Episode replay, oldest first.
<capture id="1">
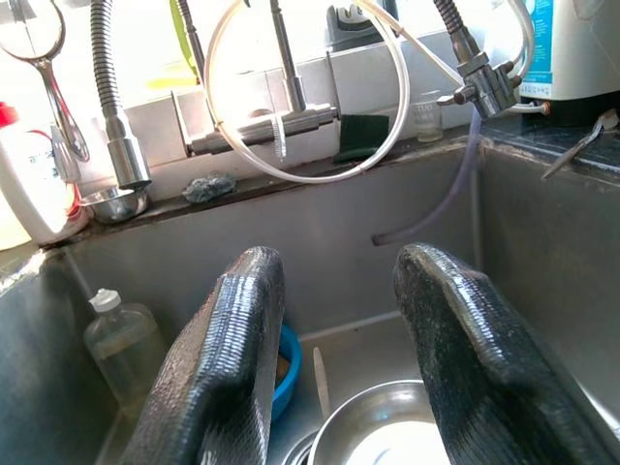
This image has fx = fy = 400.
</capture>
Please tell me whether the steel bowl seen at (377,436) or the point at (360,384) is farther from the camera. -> point at (360,384)
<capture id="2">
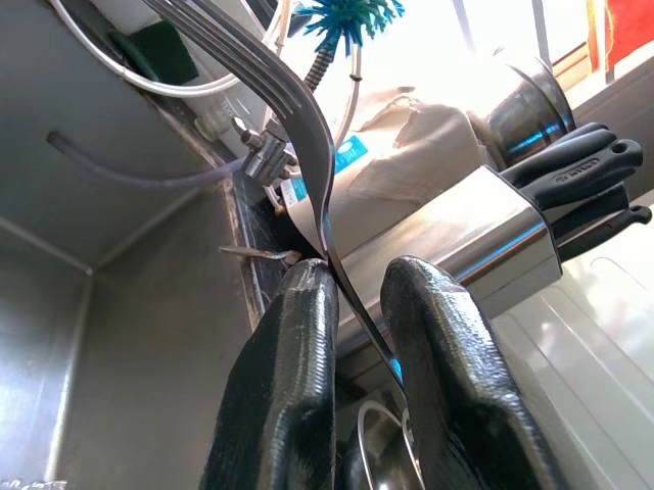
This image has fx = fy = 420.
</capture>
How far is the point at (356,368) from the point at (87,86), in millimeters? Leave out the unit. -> 376
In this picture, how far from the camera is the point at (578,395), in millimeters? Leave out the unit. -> 529
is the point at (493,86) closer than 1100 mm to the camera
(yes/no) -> yes
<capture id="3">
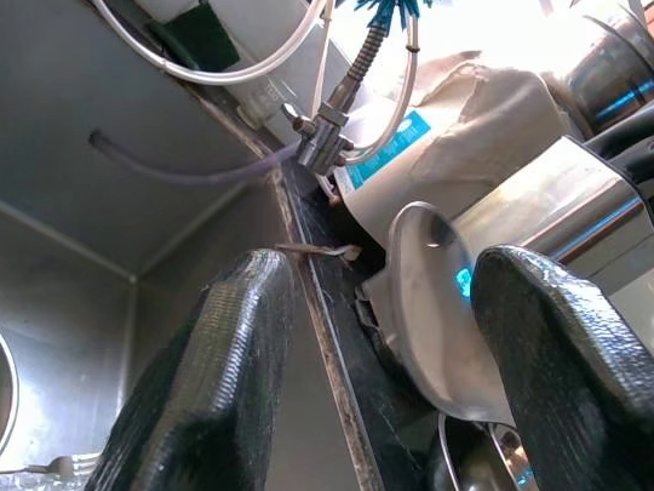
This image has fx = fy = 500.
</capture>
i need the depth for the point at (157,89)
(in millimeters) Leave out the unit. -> 452
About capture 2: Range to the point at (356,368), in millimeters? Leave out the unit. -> 380
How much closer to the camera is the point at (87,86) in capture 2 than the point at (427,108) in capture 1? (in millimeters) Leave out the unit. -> 97
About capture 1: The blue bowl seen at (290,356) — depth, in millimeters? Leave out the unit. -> 472
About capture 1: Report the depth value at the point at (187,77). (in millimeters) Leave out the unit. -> 488
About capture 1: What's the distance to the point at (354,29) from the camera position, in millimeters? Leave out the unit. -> 508
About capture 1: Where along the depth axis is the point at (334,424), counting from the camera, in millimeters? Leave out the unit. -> 374
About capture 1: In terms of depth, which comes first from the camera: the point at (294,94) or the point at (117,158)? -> point at (117,158)
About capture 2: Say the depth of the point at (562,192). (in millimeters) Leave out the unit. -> 349
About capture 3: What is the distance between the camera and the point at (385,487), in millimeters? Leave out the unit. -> 277
